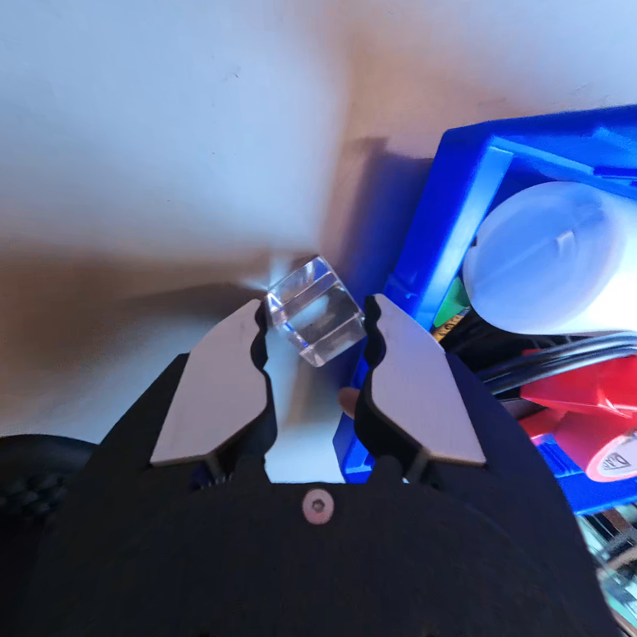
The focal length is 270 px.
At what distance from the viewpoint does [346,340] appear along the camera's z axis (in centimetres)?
13.2

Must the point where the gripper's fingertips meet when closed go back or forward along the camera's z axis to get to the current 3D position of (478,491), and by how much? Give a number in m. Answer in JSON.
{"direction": "back", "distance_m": 0.089}

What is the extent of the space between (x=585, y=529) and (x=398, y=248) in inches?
203.58

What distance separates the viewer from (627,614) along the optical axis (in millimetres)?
3647

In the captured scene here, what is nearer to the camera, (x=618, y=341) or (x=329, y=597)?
(x=329, y=597)

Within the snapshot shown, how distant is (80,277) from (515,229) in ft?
0.708

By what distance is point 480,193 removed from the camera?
97 mm

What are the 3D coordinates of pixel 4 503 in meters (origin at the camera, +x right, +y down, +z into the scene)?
(-0.199, 0.117, 0.169)

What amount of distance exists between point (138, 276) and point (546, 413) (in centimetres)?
27.6

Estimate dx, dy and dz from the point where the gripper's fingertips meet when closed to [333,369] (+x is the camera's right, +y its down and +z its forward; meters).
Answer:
(0.012, 0.047, 0.058)

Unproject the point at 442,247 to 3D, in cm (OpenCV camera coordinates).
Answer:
(5.0, -2.9, 10.7)

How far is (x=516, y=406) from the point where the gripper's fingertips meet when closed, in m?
0.155

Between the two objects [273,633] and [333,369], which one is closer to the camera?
[273,633]

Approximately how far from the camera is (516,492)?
0.055 m

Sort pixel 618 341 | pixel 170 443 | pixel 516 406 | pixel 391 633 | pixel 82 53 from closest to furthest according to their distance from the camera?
pixel 391 633, pixel 170 443, pixel 82 53, pixel 618 341, pixel 516 406

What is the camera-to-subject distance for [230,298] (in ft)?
0.498

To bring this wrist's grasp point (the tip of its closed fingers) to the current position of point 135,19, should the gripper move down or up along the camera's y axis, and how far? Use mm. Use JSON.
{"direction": "up", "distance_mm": 92}

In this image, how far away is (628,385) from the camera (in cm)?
13.1

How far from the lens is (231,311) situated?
0.512 feet

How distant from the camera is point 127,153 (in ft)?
0.353

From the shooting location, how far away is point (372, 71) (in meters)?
0.112

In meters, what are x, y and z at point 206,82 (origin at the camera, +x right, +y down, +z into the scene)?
(-0.043, -0.090, 0.102)

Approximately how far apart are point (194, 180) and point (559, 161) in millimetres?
142

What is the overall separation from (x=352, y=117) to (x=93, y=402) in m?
0.216

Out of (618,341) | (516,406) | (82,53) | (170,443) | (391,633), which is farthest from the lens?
(516,406)

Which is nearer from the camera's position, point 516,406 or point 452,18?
point 452,18

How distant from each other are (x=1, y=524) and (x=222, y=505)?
25.5cm
